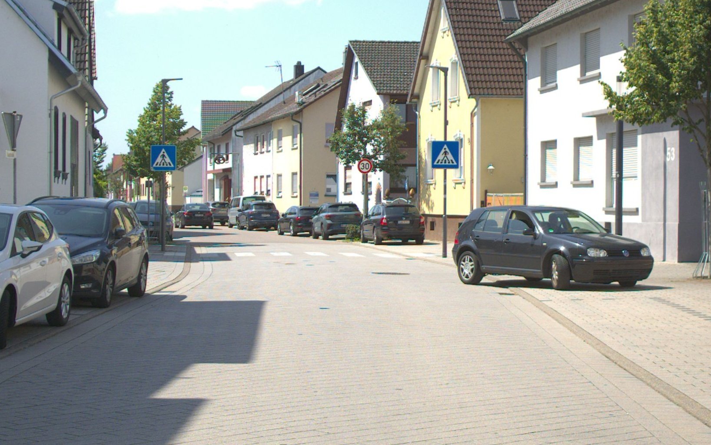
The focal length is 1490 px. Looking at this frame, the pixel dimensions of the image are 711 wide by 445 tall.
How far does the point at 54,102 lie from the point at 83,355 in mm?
23097

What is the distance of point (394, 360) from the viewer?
571 inches

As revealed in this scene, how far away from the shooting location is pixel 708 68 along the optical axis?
2729 cm

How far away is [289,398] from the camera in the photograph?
11.4 m

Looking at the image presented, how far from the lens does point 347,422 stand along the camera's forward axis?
33.5ft

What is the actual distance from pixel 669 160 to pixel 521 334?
63.7 feet

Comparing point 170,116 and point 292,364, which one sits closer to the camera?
point 292,364

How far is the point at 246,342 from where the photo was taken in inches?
623

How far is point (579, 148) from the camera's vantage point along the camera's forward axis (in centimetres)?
4331

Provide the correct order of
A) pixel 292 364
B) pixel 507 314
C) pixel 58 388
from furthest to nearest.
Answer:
pixel 507 314, pixel 292 364, pixel 58 388

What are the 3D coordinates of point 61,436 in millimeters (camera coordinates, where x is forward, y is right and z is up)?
(9573, -1891, -1368)

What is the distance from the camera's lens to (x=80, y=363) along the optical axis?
1397 centimetres

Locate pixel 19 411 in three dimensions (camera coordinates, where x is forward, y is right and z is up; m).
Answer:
(10.70, -2.41, -1.35)

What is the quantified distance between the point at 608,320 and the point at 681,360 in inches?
179

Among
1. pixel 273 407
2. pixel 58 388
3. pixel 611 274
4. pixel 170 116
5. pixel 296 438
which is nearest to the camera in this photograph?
pixel 296 438

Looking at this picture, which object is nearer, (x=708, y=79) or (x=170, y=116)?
(x=708, y=79)

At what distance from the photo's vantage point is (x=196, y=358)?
14.4 metres

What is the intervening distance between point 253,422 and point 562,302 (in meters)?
13.3

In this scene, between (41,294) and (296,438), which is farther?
(41,294)

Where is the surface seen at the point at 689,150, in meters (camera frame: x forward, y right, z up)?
(34.58, 7.74, 1.65)

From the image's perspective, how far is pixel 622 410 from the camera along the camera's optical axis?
1125 cm

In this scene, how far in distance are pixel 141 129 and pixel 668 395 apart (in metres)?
40.5

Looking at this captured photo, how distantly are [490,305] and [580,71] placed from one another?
885 inches
